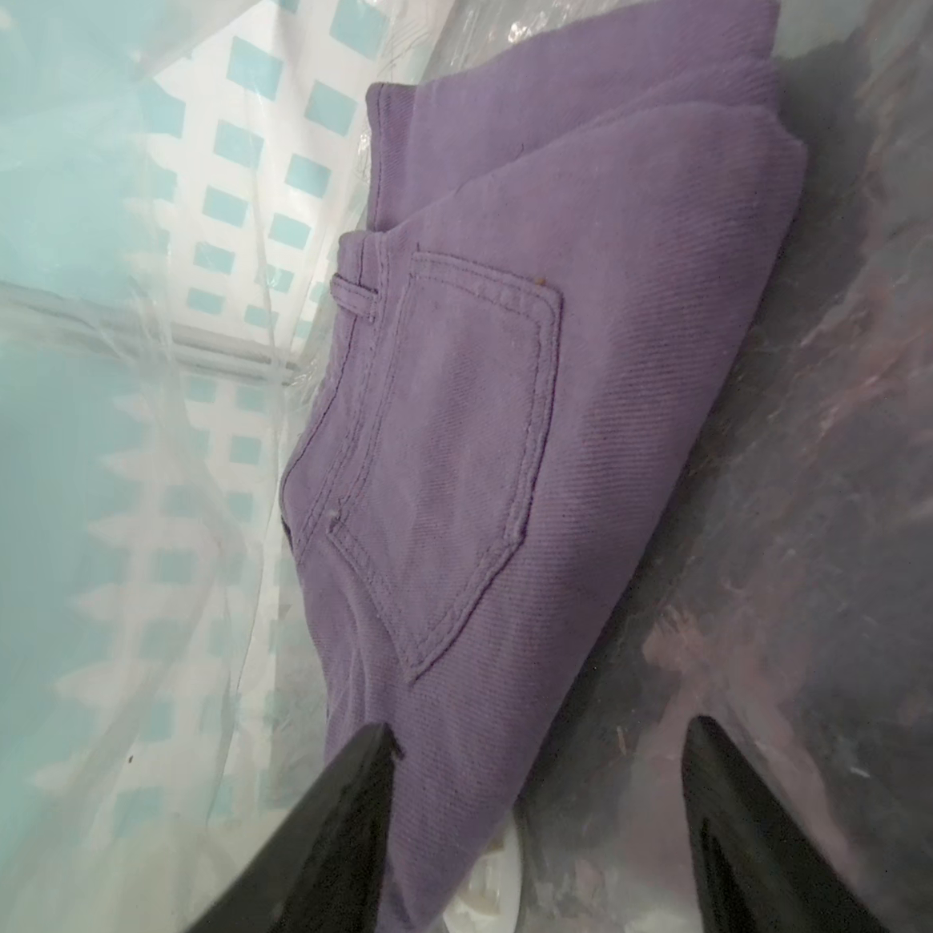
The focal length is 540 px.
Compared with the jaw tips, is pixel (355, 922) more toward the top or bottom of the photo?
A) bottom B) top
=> A
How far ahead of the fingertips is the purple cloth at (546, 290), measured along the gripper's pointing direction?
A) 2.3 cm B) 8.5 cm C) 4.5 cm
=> B
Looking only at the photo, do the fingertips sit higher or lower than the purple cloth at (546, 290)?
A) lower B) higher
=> A
